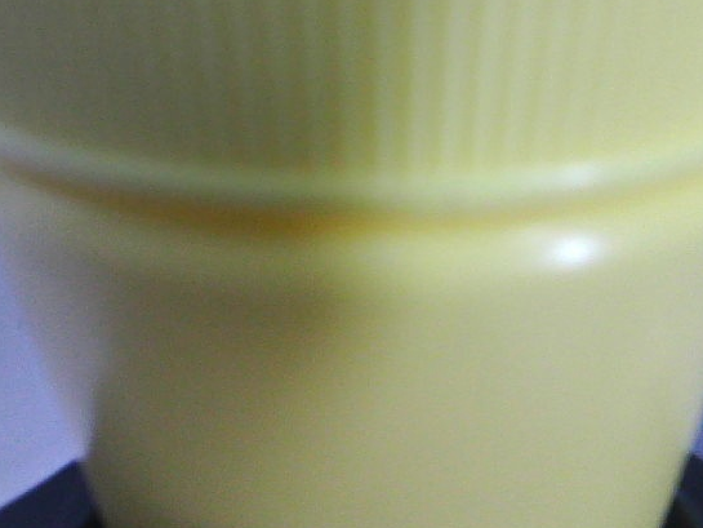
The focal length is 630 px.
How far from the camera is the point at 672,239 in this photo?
63mm

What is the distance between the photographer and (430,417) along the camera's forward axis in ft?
0.15

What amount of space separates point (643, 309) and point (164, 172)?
44 millimetres

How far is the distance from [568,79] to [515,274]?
0.02 m

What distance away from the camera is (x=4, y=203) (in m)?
0.06

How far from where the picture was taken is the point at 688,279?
64 millimetres

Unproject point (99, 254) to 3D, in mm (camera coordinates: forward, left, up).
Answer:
(52, 20, 1)

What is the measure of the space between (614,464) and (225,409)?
0.04 meters

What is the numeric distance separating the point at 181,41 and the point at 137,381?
2.7cm

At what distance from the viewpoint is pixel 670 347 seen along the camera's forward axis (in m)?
0.06

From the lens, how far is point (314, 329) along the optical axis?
1.79 inches

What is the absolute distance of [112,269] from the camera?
51 mm

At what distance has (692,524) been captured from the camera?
0.216 ft

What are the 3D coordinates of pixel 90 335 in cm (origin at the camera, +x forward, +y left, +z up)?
(5.0, 2.0, -0.5)

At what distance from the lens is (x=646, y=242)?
0.06 meters

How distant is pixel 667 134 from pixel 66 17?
5.7 cm

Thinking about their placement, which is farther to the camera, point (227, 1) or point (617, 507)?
point (617, 507)

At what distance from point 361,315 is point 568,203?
1.00 inches

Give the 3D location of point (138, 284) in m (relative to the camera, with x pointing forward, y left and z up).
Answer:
(0.049, 0.016, -0.002)

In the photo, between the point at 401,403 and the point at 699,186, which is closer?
the point at 401,403
